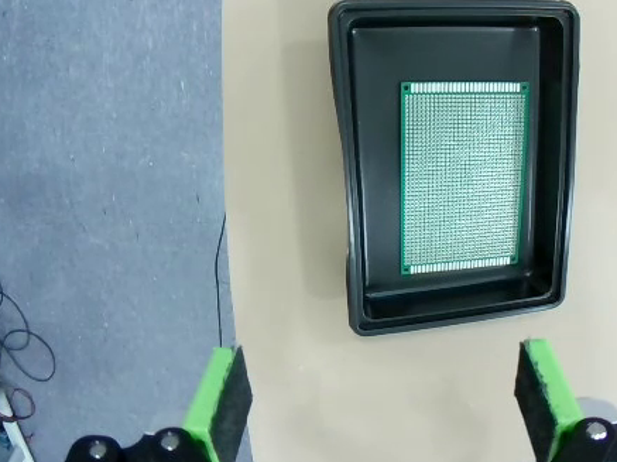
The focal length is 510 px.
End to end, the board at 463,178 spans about 0.12 meters.
